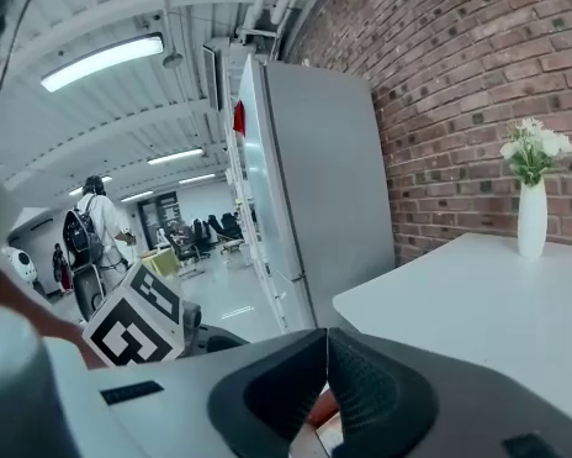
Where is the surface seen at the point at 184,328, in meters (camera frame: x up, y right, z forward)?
(-0.102, -0.112, 0.179)

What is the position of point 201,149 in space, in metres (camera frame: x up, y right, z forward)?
(1.799, -1.982, 4.168)

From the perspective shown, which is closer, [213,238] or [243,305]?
[243,305]

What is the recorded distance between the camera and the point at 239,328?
1830 millimetres

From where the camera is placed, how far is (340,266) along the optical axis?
29.39 inches

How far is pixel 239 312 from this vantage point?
213.8cm

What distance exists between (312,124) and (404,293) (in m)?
0.65

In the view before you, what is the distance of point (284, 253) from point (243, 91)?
0.69 metres

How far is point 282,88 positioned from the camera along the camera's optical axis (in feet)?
2.02

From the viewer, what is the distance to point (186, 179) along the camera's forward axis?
4800 millimetres

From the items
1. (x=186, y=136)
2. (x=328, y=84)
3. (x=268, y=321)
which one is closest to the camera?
(x=328, y=84)

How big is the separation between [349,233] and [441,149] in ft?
1.68

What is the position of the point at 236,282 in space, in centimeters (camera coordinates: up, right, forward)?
(-86.0, -84.1, 306.3)

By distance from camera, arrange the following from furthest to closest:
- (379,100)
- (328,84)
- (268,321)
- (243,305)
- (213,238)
(213,238)
(243,305)
(268,321)
(379,100)
(328,84)

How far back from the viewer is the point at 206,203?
503.9 cm

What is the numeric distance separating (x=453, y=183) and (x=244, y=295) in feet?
8.45

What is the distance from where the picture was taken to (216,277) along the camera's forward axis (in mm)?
3570

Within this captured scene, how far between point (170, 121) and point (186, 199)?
2051mm

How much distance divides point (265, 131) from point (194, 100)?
326.5 cm

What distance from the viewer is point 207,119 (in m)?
3.54

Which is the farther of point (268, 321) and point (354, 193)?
point (268, 321)

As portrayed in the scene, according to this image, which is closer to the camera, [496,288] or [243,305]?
[496,288]

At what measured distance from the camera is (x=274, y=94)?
0.61 metres
